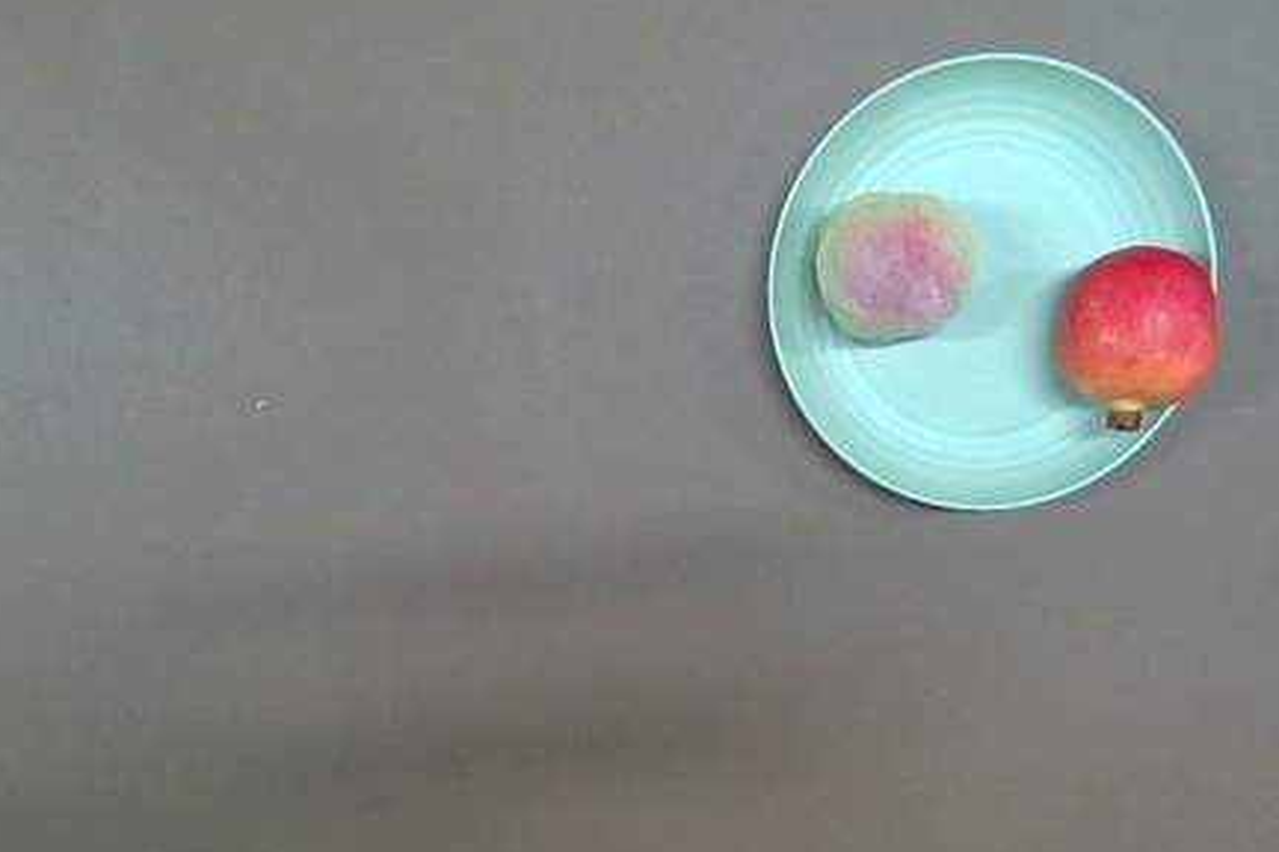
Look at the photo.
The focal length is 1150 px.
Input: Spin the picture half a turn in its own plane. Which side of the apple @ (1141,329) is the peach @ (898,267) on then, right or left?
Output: right
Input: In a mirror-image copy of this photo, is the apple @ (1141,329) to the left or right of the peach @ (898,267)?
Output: left
